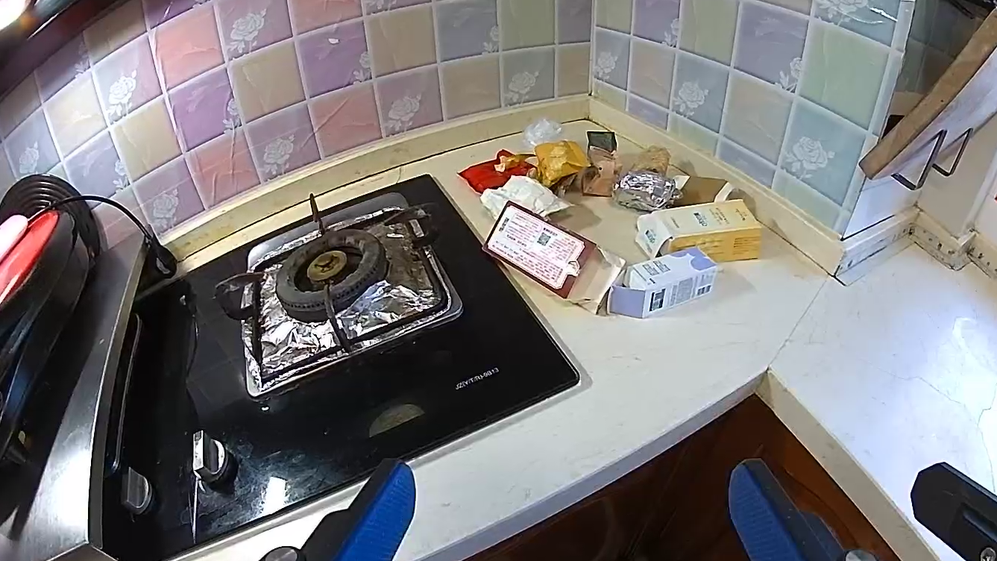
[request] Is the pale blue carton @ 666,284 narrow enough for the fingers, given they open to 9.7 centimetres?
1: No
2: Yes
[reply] 2
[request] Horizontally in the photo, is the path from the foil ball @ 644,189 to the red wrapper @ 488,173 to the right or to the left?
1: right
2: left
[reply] 2
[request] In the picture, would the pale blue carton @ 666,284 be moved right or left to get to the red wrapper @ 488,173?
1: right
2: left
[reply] 2
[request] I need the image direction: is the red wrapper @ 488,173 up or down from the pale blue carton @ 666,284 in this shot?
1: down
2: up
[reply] 2
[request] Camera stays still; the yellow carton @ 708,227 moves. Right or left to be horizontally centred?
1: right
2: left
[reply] 2
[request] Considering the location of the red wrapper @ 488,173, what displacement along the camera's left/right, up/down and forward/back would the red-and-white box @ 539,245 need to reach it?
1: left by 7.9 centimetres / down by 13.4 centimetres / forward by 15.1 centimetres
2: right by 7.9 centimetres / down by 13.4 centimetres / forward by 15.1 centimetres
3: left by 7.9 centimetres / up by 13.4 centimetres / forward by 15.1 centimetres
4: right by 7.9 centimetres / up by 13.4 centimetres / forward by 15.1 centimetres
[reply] 3
